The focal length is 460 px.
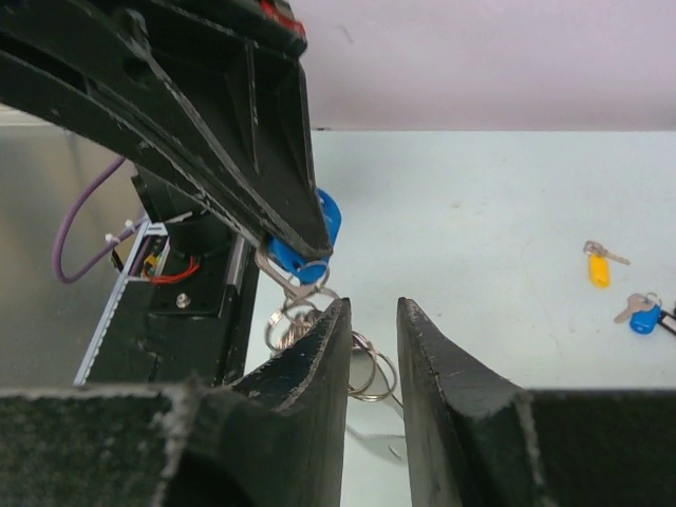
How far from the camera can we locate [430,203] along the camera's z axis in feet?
1.919

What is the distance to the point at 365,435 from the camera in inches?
15.46

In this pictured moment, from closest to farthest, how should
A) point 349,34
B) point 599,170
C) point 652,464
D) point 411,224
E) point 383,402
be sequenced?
1. point 652,464
2. point 383,402
3. point 411,224
4. point 599,170
5. point 349,34

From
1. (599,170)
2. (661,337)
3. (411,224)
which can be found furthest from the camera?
(599,170)

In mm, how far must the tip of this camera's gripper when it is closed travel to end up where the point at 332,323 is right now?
35

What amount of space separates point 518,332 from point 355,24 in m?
0.482

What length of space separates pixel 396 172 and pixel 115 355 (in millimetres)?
403

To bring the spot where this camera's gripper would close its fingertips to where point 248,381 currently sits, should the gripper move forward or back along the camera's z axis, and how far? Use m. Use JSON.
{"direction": "back", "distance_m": 0.067}

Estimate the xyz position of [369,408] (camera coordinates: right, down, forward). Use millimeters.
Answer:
(29, 140, 409)

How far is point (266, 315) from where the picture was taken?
48.3cm

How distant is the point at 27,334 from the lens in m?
0.476

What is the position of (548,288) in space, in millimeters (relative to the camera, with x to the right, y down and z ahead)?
(235, 39, 486)

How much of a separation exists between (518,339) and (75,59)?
1.410ft

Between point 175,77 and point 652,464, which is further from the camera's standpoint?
point 175,77

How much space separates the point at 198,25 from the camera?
0.495ft

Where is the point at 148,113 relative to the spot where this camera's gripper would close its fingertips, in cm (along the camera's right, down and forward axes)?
(-6.9, -6.0, -0.7)

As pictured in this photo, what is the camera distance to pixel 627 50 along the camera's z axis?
652 millimetres

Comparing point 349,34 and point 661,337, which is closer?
point 661,337

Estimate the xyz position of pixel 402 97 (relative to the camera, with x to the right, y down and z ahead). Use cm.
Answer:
(10.7, -25.3, 73.1)

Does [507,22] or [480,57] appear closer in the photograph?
[507,22]

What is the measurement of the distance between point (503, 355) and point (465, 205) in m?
0.218

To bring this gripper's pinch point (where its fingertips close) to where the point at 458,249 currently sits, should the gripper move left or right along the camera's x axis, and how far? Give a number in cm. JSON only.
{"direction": "right", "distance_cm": 13.2}

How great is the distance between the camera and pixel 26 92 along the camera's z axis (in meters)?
0.141

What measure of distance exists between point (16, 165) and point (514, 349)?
69.8 centimetres

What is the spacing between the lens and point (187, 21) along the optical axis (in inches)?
5.87

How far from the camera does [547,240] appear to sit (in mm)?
534

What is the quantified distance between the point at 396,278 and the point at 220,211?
1.198 ft
